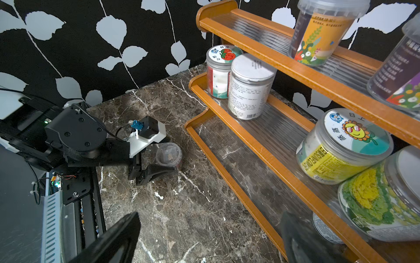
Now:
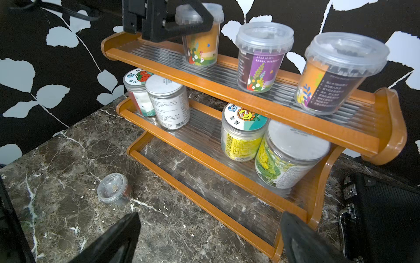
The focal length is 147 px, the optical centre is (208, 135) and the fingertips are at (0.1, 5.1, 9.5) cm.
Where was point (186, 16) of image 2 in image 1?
out of view
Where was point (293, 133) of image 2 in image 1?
out of view
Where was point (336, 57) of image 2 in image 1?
out of view
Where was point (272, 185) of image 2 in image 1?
[362, 228]
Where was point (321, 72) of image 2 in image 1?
out of view
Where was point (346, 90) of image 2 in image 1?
out of view
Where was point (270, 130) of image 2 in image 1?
[400, 164]
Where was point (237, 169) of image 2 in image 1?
[312, 189]
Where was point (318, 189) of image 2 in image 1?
out of view
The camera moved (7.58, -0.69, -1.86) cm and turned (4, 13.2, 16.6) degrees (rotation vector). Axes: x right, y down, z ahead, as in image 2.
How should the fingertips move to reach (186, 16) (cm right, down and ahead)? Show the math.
Match in image 1: out of view, so can't triangulate
Depth ≈ 19.1 cm
Right of the camera ≈ -2.8 cm
Down from the camera ≈ -14.4 cm
Offset = (right, down, depth) - fingertips = (-2.8, -14.4, 19.1) - (0.1, 5.1, 9.5) = (-2.9, -19.5, 9.6) cm
Between the fingers? no
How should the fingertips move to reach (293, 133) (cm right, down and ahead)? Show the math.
Match in image 1: out of view, so can't triangulate
Depth ≈ 21.5 cm
Right of the camera ≈ 12.6 cm
Down from the camera ≈ -0.2 cm
Offset = (right, down, depth) - fingertips = (12.6, -0.2, 21.5) - (0.1, 5.1, 9.5) = (12.5, -5.3, 12.0) cm
Between the fingers? no
